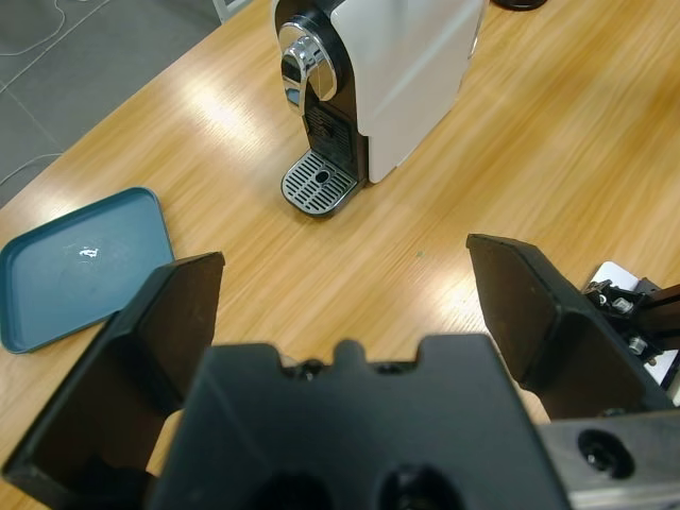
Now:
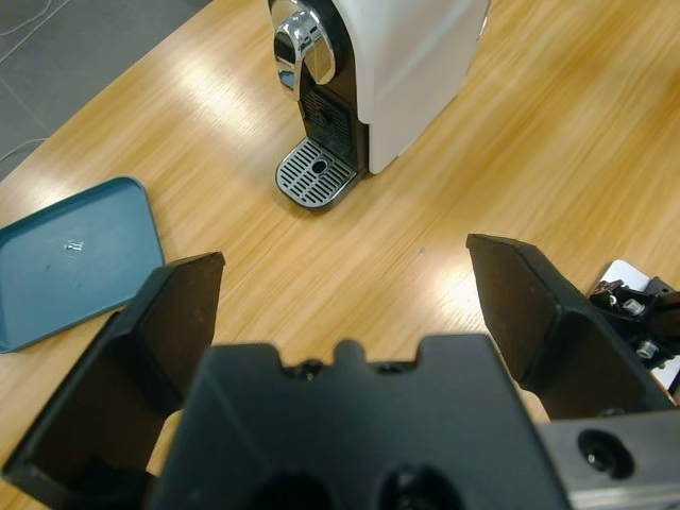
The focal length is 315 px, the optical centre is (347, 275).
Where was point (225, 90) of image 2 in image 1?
[234, 107]
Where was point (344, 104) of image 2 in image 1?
[345, 118]
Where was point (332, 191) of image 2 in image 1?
[334, 199]
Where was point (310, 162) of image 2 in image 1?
[314, 172]
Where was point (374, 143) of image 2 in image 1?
[373, 154]
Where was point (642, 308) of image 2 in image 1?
[630, 306]
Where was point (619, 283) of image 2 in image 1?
[608, 282]
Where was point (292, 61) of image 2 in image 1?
[298, 80]
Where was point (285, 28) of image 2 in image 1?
[291, 51]
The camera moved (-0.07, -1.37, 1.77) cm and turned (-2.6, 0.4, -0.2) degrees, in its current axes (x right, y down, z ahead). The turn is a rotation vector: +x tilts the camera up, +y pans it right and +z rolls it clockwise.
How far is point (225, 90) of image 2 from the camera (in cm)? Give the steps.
Same point in image 1: (234, 107)
Lens distortion: small
With the camera's turn undone = (234, 107) rotated by (2.6, -0.4, 0.2) degrees = (229, 87)
Parallax in x = 229 - 225 = 4 px, too small to triangulate
Depth: about 45.3 cm
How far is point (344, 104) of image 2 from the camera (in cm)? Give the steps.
Same point in image 1: (345, 118)
Lens distortion: small
With the camera's turn undone = (345, 118) rotated by (2.6, -0.4, 0.2) degrees = (343, 100)
Parallax in y = 100 - 104 = -4 px, too small to triangulate
Depth: about 28.4 cm
